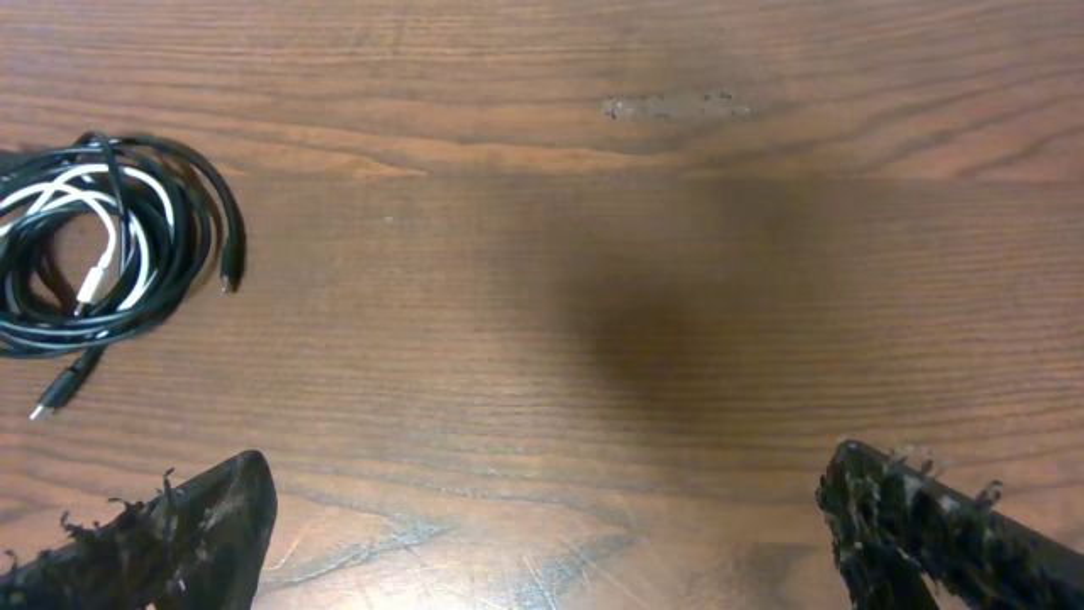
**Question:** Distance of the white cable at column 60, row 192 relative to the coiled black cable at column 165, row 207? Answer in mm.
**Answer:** 55 millimeters.

